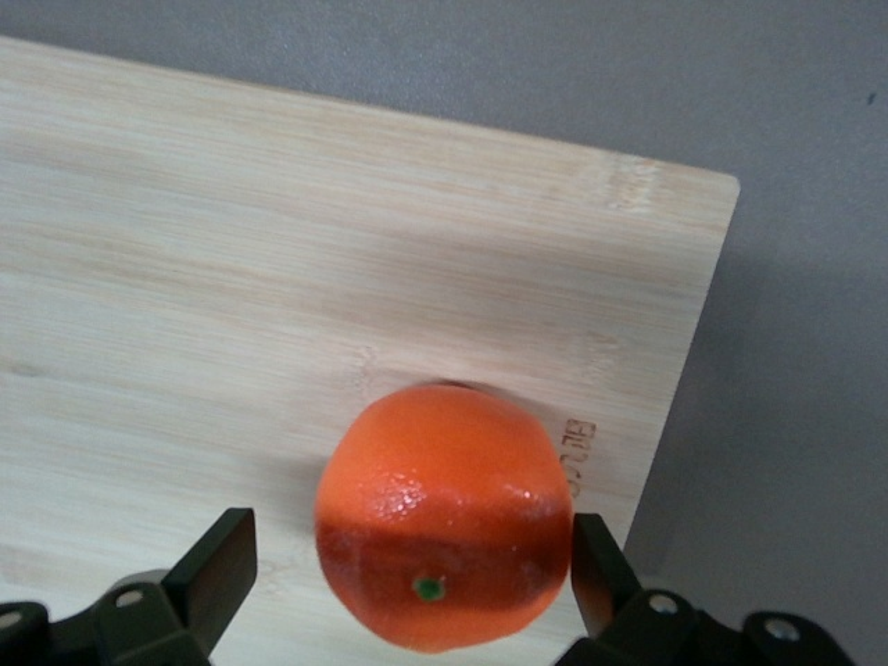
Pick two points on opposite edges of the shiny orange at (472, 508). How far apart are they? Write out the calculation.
True size ≈ 7.1 cm
Edge pixels: (316, 543), (569, 488)
Size in the image = √((569 − 316)² + (543 − 488)²) = 259 px
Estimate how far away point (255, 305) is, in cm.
18.0
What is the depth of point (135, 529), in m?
0.208
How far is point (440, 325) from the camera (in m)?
0.177
